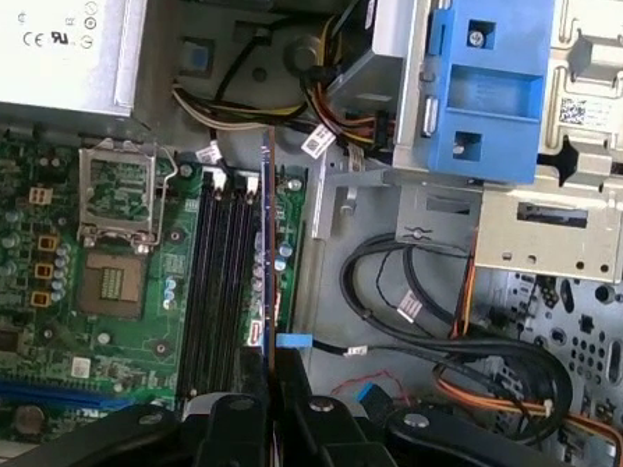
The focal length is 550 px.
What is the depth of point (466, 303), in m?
0.317
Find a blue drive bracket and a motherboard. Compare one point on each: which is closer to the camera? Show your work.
Blue drive bracket: at (491, 38), depth ≈ 21.1 cm
Motherboard: at (60, 328), depth ≈ 36.2 cm
Depths: 21.1 < 36.2
Answer: blue drive bracket
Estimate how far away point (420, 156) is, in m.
0.218
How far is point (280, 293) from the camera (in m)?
0.365
